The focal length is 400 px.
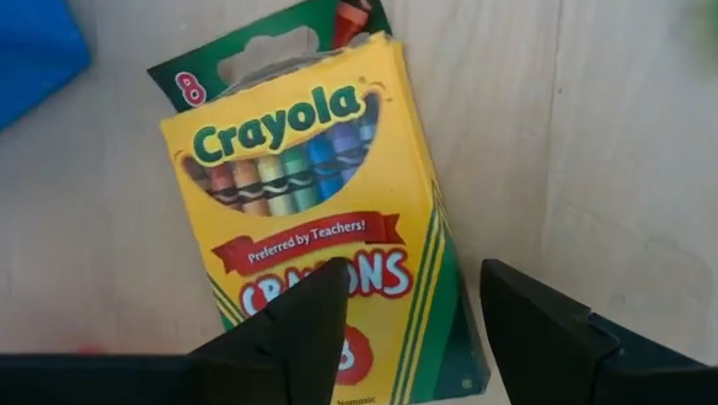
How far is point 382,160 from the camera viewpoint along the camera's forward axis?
0.100m

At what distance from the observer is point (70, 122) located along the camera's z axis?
0.133 metres

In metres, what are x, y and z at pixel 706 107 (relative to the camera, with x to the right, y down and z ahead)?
(0.079, -0.022, 0.087)

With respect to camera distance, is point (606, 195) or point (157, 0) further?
point (157, 0)

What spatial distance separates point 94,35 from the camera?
126mm

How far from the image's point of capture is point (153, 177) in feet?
0.420

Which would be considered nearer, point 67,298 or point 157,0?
point 157,0

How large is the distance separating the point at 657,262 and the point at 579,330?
0.152ft

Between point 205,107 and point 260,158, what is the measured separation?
0.021 meters

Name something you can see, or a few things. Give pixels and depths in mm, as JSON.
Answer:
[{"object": "yellow-and-green crayon box", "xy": [311, 217], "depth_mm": 107}]

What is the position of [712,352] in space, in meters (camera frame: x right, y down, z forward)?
(0.087, 0.037, 0.093)

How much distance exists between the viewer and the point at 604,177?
94 mm

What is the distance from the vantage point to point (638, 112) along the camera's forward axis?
0.296 feet

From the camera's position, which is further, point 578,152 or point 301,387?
point 578,152

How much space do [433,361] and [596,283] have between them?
0.153ft

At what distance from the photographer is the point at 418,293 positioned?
0.103 meters

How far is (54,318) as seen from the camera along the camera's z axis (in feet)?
0.483

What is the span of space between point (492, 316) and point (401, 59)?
0.067 meters
